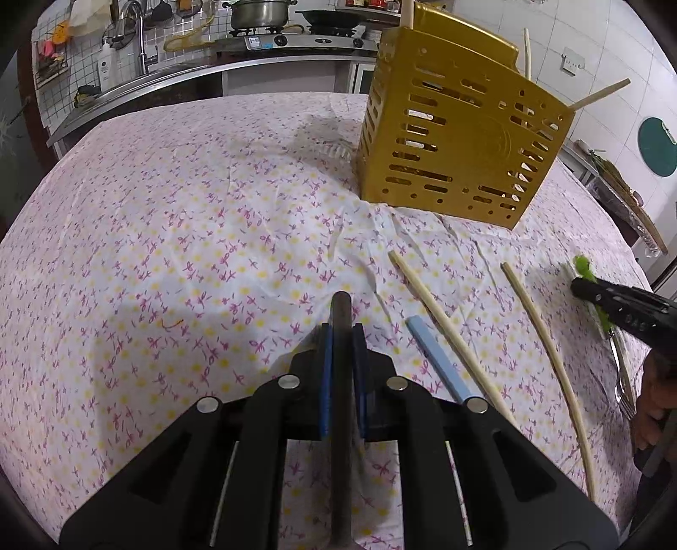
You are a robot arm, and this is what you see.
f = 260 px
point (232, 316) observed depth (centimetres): 12
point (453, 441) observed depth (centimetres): 6
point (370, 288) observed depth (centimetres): 14
